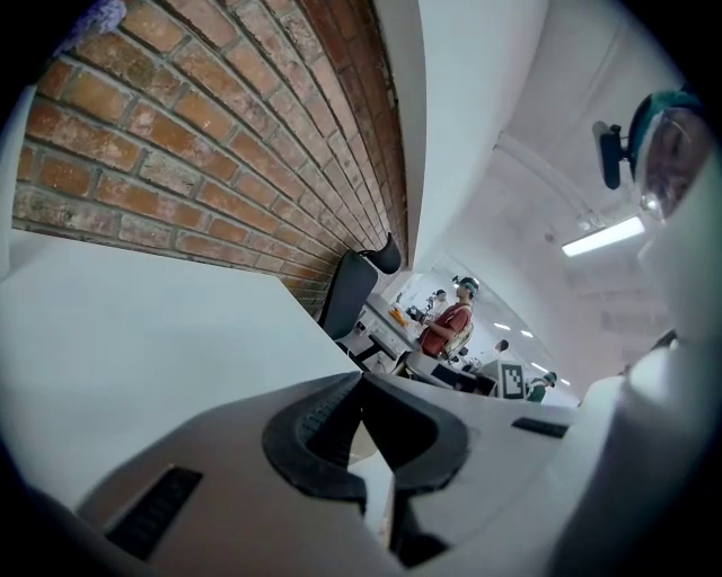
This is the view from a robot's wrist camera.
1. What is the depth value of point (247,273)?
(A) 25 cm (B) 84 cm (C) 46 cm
C
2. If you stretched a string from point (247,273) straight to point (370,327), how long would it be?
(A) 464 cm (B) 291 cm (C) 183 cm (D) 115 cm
B
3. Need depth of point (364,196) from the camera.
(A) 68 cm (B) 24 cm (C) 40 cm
A
